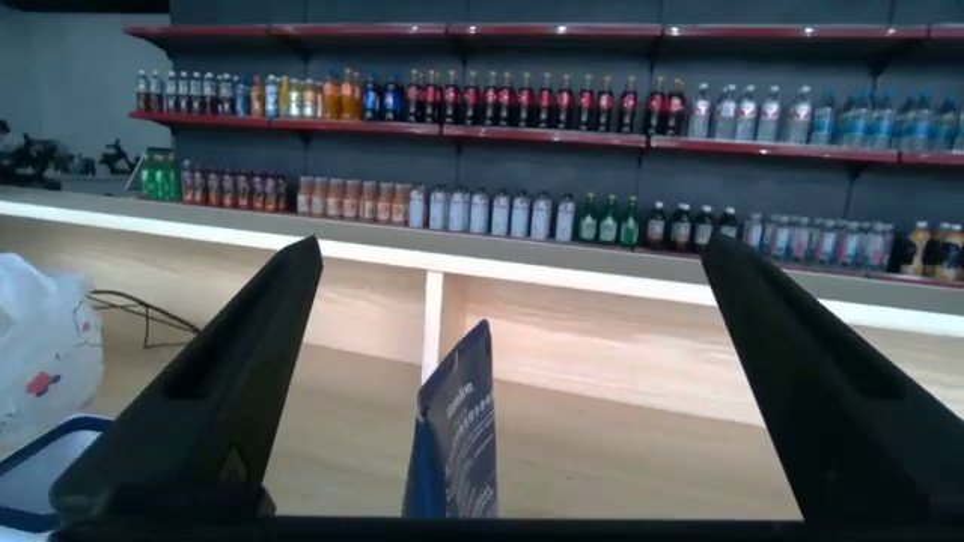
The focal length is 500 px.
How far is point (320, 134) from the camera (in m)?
2.398
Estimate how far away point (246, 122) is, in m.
2.178
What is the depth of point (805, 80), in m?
1.795
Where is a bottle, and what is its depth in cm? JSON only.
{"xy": [747, 112], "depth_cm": 172.2}
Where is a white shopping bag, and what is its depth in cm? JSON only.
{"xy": [51, 347], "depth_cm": 50.7}
